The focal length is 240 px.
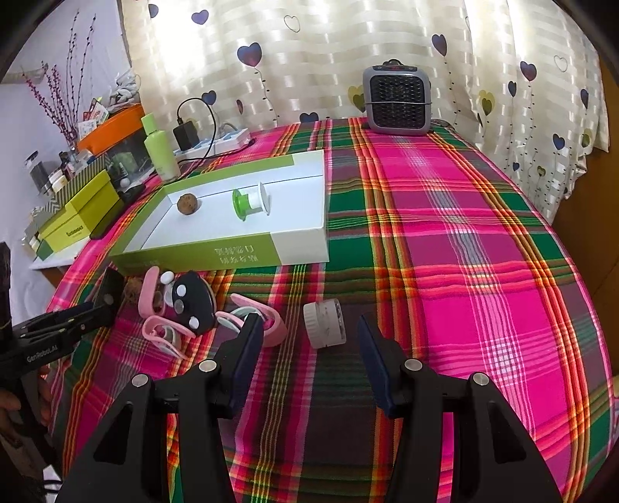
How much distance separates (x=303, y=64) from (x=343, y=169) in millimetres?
361

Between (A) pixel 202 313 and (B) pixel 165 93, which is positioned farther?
(B) pixel 165 93

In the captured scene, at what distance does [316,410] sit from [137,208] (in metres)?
0.440

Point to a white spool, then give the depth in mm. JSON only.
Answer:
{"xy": [325, 323], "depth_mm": 124}

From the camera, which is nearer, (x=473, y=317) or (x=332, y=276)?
(x=473, y=317)

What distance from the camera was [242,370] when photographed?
7.9 cm

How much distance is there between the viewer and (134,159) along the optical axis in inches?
19.64

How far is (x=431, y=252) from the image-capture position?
0.167 meters

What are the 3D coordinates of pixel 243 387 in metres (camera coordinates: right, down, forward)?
(-0.024, 0.047, 0.076)

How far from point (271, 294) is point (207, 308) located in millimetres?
47

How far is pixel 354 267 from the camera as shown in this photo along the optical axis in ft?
0.563

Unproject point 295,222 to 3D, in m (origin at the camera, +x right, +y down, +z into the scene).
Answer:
(-0.011, -0.035, 0.221)

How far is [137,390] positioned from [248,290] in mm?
122

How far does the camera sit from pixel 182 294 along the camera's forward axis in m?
0.155

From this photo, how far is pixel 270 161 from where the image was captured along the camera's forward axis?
0.265 meters

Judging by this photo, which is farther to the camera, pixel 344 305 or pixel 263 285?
pixel 263 285

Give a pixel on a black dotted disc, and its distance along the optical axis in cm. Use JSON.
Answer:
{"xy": [192, 302], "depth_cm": 15.2}

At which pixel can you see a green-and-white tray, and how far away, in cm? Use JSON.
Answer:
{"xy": [217, 255], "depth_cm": 18.2}

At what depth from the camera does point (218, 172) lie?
0.276 metres

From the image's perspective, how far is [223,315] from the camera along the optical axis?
0.480 ft

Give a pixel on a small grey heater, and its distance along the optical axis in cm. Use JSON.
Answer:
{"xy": [397, 99], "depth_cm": 30.6}
